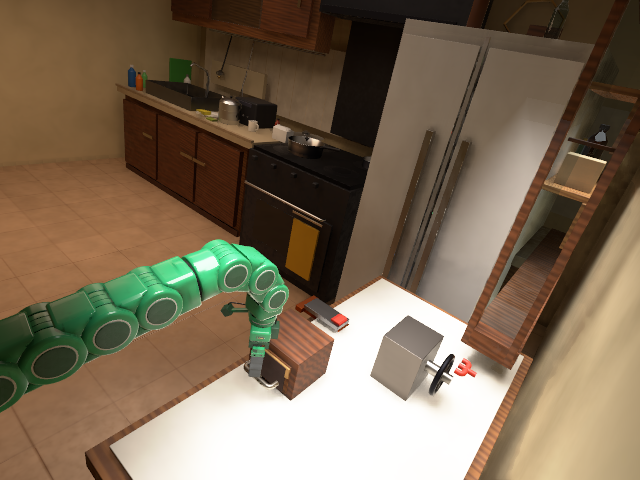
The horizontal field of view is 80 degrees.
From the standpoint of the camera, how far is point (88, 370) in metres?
1.930

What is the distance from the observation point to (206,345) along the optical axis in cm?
223.2

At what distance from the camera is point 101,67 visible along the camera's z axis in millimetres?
4174

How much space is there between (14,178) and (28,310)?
400.9 cm

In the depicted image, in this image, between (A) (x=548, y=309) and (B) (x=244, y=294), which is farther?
(A) (x=548, y=309)

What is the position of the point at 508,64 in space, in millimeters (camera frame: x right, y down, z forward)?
(776, -722, 1580)

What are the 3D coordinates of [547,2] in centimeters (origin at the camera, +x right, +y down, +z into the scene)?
(155.0, -161.9, 261.5)

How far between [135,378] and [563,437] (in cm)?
191.5

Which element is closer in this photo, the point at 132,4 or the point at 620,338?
the point at 620,338

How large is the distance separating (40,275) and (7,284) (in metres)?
0.176

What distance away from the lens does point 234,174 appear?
10.641 ft

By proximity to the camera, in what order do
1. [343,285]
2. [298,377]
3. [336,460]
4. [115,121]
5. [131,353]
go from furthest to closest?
[115,121], [343,285], [131,353], [298,377], [336,460]

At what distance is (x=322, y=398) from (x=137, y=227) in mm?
2762

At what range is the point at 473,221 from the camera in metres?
1.821

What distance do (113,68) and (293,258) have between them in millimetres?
3283

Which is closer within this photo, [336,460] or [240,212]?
[336,460]

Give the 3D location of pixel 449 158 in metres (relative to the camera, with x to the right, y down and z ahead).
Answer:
(0.621, -0.391, 1.839)

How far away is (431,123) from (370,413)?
4.423 ft

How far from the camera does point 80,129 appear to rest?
427.0 cm

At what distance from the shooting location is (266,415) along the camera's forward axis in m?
1.011

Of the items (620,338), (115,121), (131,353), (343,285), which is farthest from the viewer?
(115,121)

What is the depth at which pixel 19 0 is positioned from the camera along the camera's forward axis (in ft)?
11.333

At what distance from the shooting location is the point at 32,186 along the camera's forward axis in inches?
141.87
